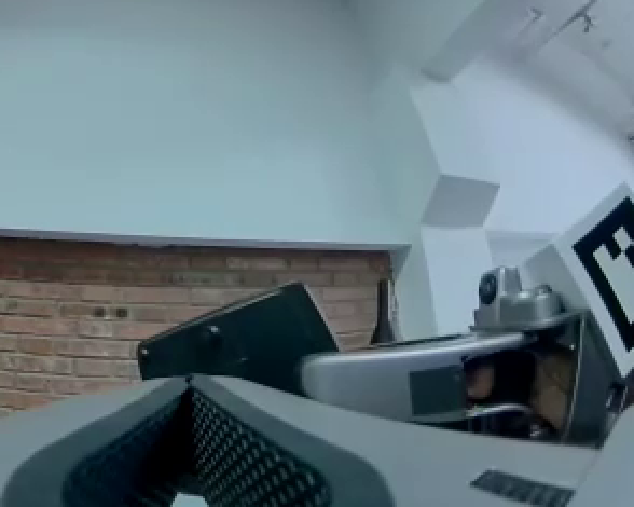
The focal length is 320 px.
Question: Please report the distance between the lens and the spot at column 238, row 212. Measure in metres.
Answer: Looking through the camera, the spot at column 238, row 212 is about 0.982 metres away.

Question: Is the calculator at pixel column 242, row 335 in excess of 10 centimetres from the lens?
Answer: Yes.

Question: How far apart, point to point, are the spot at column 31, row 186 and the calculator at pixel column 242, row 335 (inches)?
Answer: The real-world distance between the spot at column 31, row 186 and the calculator at pixel column 242, row 335 is approximately 36.7 inches.

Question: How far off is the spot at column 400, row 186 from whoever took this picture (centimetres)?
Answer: The spot at column 400, row 186 sits 133.0 centimetres from the camera.

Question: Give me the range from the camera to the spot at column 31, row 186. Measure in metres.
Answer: The range from the camera to the spot at column 31, row 186 is 0.668 metres.

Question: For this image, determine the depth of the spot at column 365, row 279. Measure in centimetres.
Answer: From the viewpoint of this photo, the spot at column 365, row 279 is 132.5 centimetres away.

